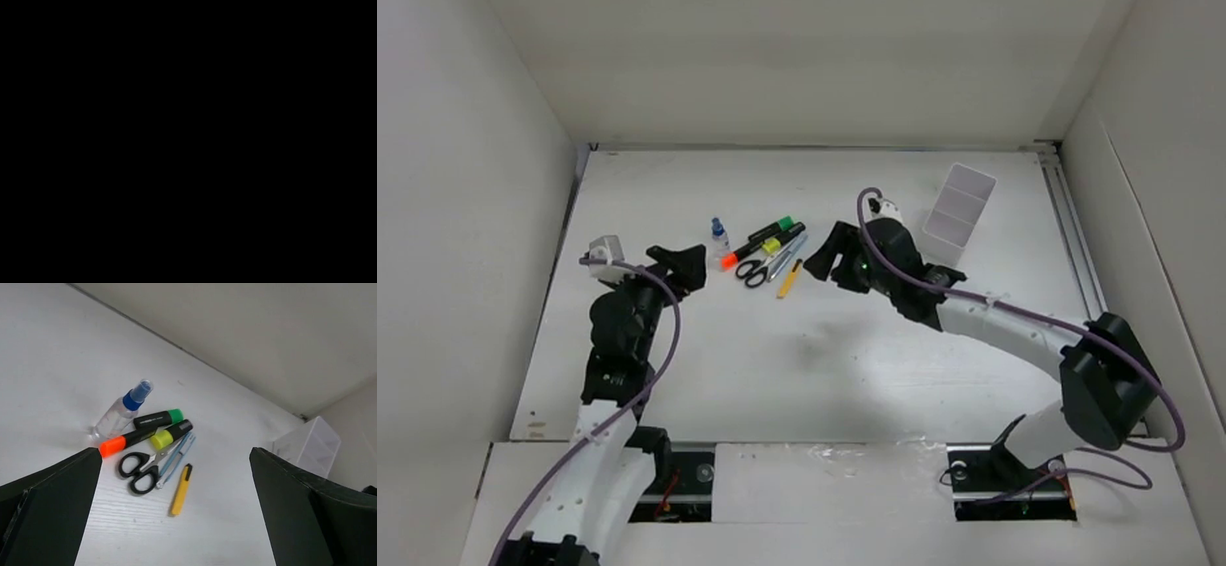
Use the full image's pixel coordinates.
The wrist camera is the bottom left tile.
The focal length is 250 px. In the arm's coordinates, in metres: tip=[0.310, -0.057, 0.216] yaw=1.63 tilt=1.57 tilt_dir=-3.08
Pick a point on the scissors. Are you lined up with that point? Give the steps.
Scissors: at (138, 468)
Where the gripper would land if lowered straight down: (65, 535)
Gap right in the picture ≈ 0.072 m
Gap up in the picture ≈ 0.104 m
Picture right, in the arm's axes = (cos(yaw), sin(yaw)) = (cos(1.63), sin(1.63)) = (-0.059, 0.998)
Picture up, in the arm's axes = (-sin(yaw), cos(yaw)) = (-0.998, -0.059)
Move = gap right × picture right + gap up × picture up = 0.072 × (-0.059, 0.998) + 0.104 × (-0.998, -0.059) = (-0.108, 0.066) m
New position = tip + move = (0.310, -0.057) + (-0.108, 0.066) = (0.202, 0.009) m
Distance to move = √((-0.108)² + 0.066²) = 0.127 m
Lined up (within 0.02 m)? 0.127 ≥ 0.02, so no
